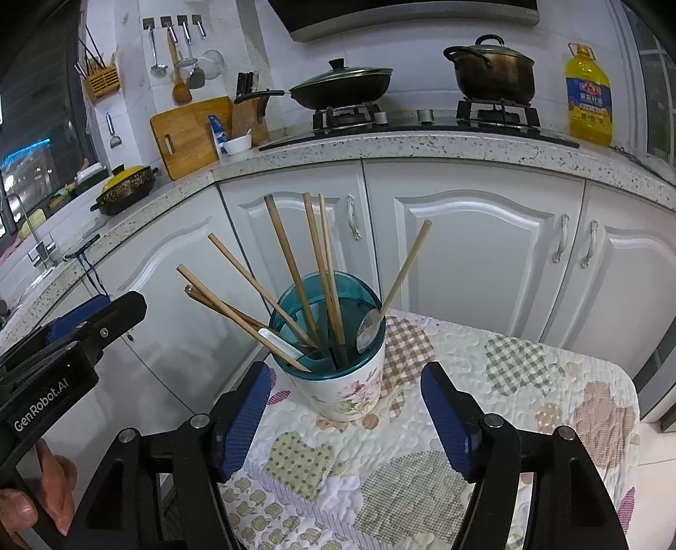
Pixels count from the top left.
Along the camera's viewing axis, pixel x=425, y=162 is 45 cm out.
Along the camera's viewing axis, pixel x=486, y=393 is 28 cm out.
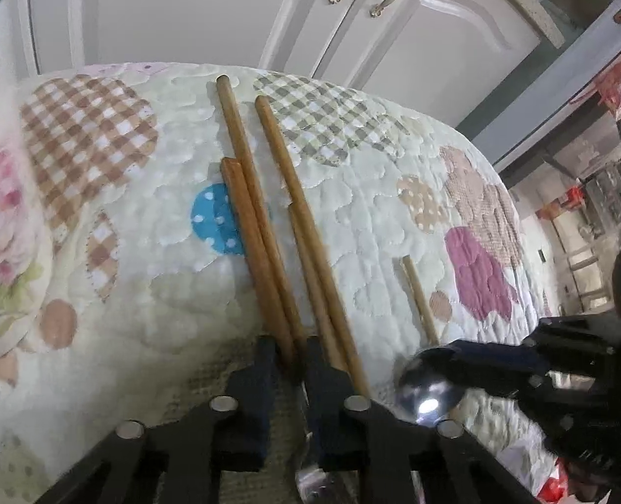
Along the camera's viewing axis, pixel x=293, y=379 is 12 cm out.
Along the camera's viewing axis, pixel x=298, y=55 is 41 cm out.
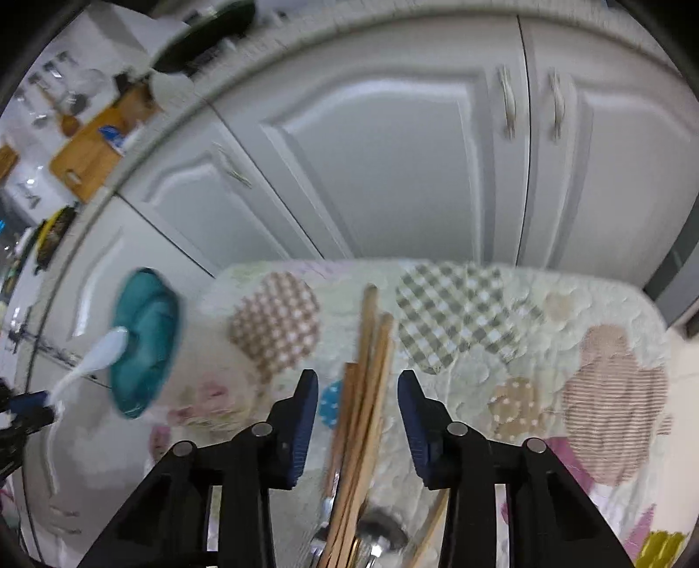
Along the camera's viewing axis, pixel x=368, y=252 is 58 cm out.
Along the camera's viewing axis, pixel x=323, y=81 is 25 cm out.
